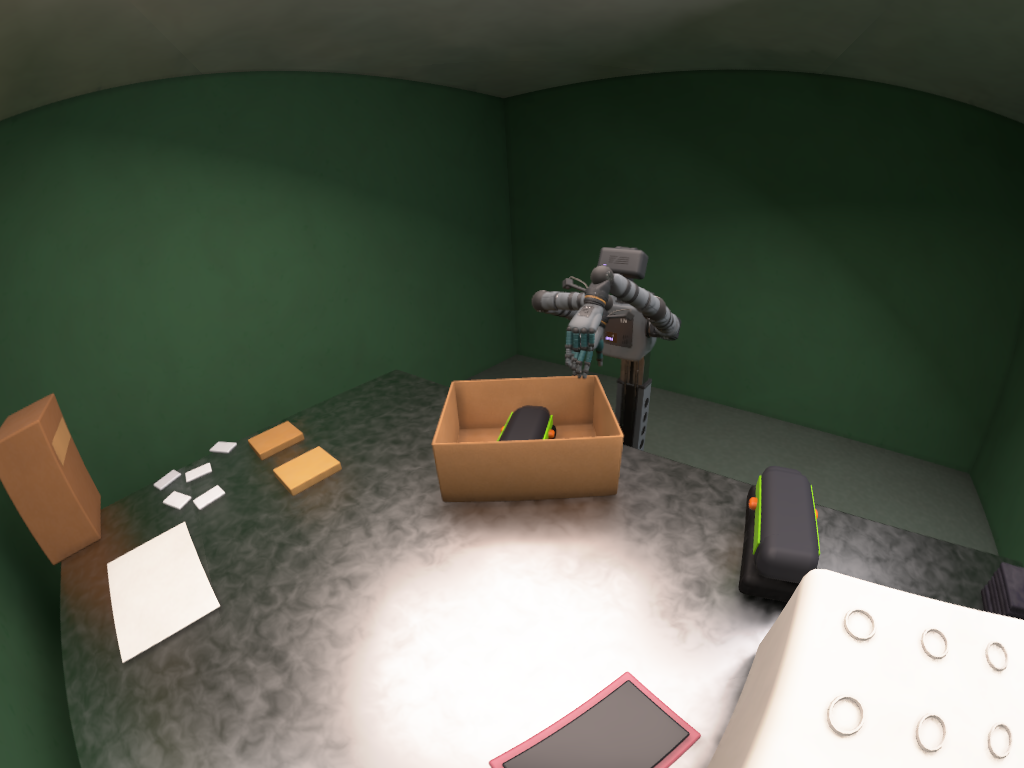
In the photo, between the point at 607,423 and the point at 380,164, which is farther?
the point at 380,164

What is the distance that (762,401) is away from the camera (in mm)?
3023

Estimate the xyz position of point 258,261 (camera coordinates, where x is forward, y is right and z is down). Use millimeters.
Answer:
(2206, -1621, -783)

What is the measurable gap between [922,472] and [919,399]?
0.575 m

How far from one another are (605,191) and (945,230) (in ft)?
9.369

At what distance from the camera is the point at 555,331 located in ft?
13.669

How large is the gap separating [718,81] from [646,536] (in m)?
3.216

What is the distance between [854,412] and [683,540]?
2716mm

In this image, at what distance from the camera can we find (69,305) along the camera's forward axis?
4.181 feet

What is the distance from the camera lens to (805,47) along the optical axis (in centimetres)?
143.9

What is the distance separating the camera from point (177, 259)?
1773 millimetres

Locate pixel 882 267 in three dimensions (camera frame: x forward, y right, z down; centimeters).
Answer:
(202.4, 266.6, -83.8)

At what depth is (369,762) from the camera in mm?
506

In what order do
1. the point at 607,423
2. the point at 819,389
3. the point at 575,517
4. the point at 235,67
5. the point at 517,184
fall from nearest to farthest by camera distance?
the point at 575,517
the point at 607,423
the point at 235,67
the point at 819,389
the point at 517,184

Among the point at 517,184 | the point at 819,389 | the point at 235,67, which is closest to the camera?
the point at 235,67

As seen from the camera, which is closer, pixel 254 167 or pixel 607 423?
pixel 607 423

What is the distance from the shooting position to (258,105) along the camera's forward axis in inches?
72.42

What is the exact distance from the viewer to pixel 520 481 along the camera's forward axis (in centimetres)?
119.9

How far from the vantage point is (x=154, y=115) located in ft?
4.416

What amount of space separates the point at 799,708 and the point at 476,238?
12.756 ft

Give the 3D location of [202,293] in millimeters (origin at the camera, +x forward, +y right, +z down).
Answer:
(1958, -1874, -548)

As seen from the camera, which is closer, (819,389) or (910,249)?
(910,249)

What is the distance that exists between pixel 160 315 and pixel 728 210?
394.3 cm
